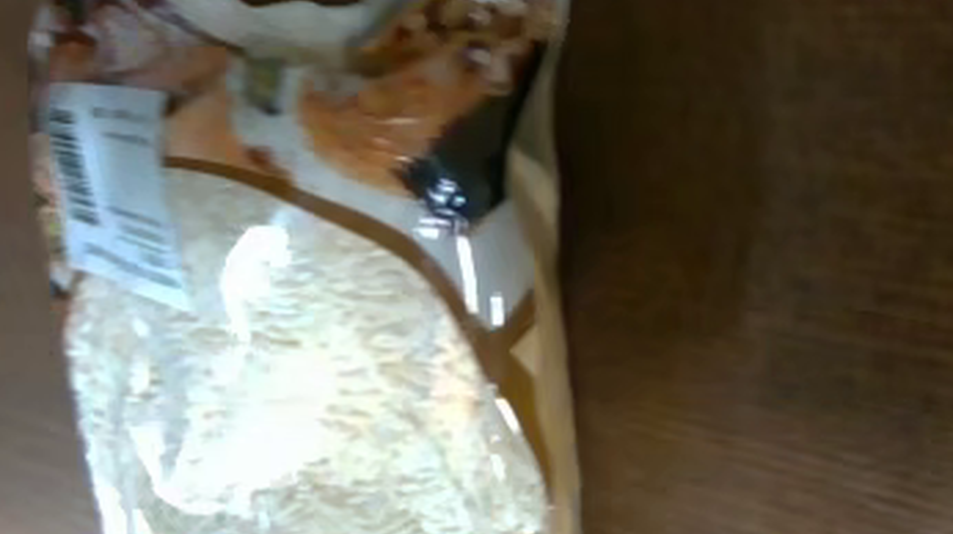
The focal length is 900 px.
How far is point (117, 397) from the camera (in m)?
0.188
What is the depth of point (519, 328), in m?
0.126
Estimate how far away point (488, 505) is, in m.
0.140
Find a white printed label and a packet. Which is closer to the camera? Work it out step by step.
White printed label: at (95, 116), depth: about 16.0 cm
Packet: at (298, 163), depth: about 13.3 cm
Compare the depths: 13.3 < 16.0
Answer: packet
